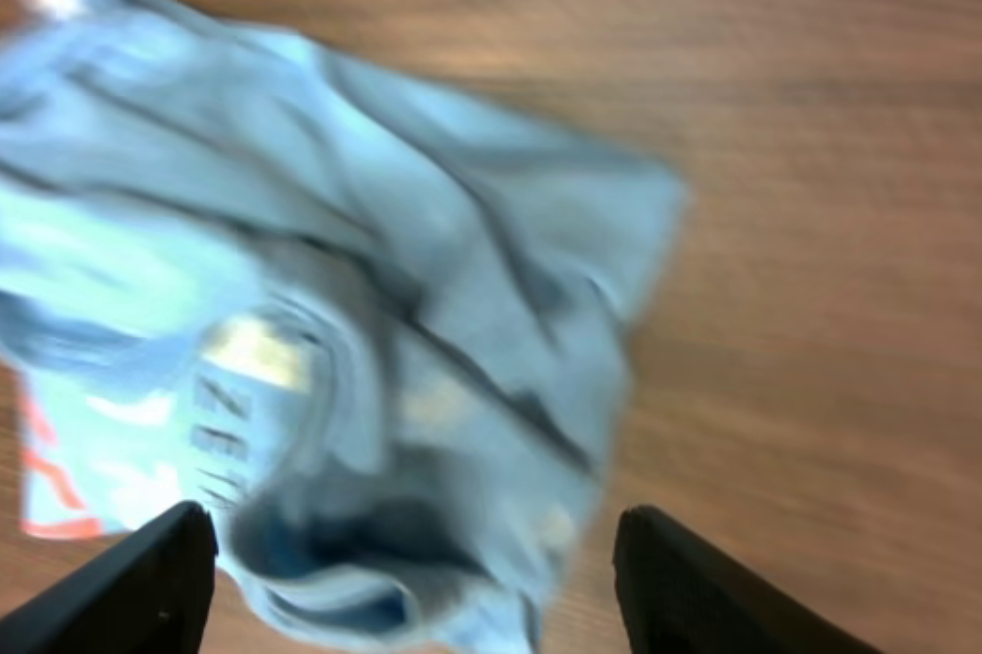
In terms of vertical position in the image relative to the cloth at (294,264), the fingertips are further down.
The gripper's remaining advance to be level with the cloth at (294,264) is 8 centimeters.
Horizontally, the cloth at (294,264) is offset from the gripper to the left.
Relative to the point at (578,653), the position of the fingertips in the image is higher.
